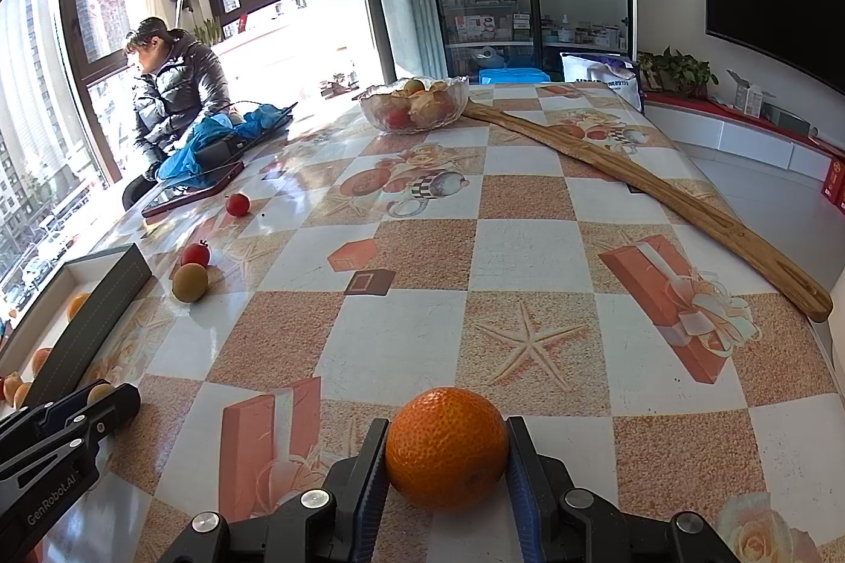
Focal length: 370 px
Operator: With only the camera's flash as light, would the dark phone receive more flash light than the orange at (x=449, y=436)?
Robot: No.
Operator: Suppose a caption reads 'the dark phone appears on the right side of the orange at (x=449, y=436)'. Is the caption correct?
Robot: No.
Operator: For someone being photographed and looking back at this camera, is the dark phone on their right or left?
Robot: Right.
